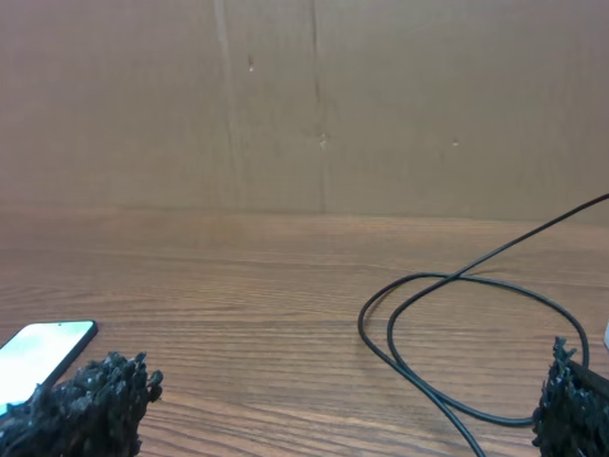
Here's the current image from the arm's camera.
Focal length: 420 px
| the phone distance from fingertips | 16.0 inches |
